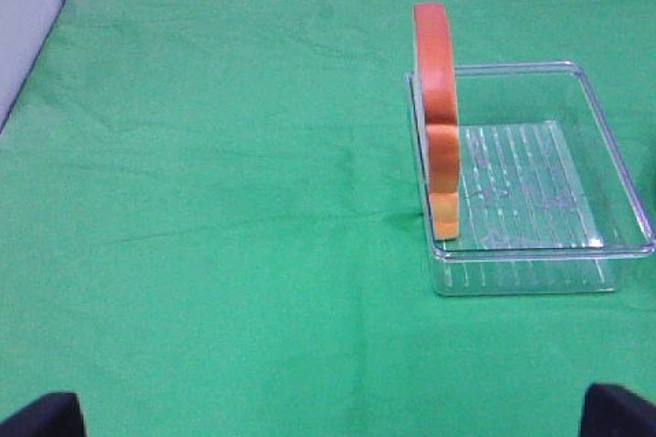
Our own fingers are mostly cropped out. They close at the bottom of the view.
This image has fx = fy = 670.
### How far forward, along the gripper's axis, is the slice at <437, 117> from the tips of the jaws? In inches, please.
About 11.8 inches, forward only.

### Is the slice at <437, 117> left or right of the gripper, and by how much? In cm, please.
6.8 centimetres to the right, roughly.

